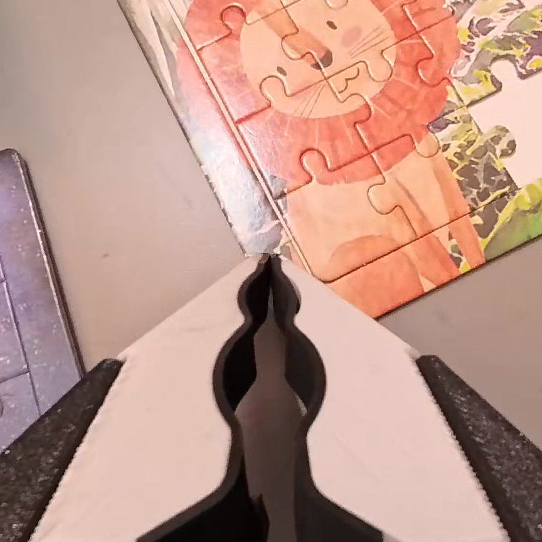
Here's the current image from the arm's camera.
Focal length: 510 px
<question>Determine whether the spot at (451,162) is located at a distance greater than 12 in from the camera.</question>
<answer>No.</answer>
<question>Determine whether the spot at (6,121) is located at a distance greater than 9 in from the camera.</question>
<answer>No.</answer>
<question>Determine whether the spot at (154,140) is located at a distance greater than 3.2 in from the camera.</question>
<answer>Yes.</answer>
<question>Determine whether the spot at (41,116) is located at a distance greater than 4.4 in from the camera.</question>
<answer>Yes.</answer>
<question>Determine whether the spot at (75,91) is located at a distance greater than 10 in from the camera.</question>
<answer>No.</answer>
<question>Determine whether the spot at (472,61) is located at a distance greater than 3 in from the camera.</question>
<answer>Yes.</answer>
